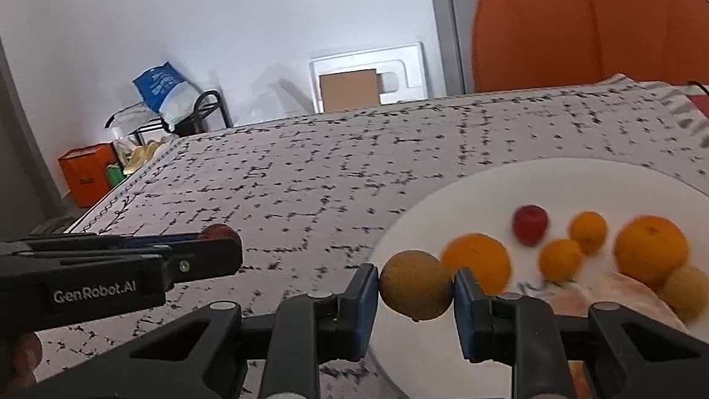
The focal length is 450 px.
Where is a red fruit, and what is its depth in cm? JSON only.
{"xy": [531, 223], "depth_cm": 26.7}
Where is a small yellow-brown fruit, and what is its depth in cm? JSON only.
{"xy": [414, 280], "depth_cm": 12.2}
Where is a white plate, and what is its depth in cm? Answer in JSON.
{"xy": [421, 356], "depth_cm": 19.5}
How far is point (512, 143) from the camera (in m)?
0.40
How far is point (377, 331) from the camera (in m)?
0.19
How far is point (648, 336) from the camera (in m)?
0.07
